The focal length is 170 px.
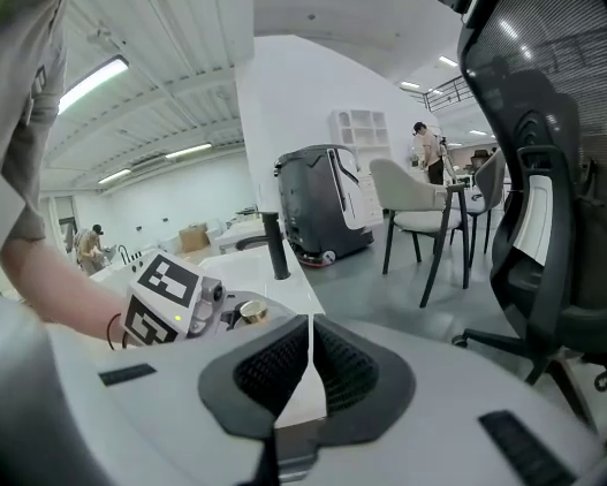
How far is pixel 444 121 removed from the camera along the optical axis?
3.783 metres

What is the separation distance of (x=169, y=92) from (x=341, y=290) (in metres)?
3.118

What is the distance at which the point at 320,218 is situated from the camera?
4.825ft

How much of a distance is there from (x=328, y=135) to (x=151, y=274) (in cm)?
286.5

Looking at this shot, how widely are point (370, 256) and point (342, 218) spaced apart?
0.448 m

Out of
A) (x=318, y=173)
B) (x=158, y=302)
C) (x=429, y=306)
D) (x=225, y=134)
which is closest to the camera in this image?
(x=158, y=302)

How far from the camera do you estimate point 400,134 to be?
2635 millimetres

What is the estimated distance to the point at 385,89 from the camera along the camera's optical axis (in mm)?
2373

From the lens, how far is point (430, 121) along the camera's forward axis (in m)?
2.783

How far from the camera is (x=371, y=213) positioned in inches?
94.51

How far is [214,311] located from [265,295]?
23.6 centimetres

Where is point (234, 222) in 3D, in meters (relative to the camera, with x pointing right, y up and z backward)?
(-0.851, 0.241, -2.062)

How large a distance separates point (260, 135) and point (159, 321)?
1.986 metres

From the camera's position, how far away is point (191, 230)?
4377 millimetres

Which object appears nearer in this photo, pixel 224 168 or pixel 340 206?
pixel 340 206

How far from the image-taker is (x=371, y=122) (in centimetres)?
236.8

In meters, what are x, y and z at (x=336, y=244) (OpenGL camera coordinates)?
(0.301, -0.017, -1.552)

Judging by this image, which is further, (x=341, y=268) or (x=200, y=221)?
(x=200, y=221)

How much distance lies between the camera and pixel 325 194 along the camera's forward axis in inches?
56.36

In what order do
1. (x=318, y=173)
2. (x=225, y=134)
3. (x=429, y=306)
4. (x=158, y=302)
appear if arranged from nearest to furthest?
(x=158, y=302) → (x=429, y=306) → (x=318, y=173) → (x=225, y=134)

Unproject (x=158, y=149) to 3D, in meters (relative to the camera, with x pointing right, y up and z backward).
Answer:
(-3.335, 2.065, -2.997)

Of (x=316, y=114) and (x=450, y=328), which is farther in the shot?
(x=316, y=114)

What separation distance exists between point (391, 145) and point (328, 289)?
9.421 ft
